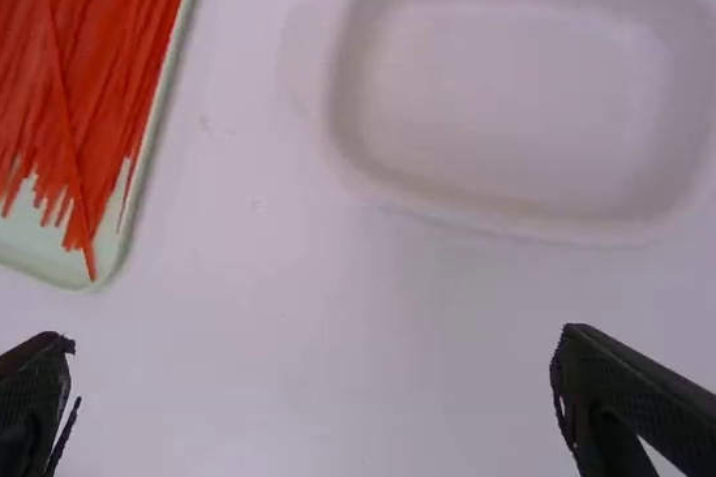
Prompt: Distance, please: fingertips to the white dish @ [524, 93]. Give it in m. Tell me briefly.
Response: Estimated at 0.234 m.

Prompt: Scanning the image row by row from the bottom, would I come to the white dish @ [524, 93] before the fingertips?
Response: No.

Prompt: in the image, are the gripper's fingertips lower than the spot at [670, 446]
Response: No.

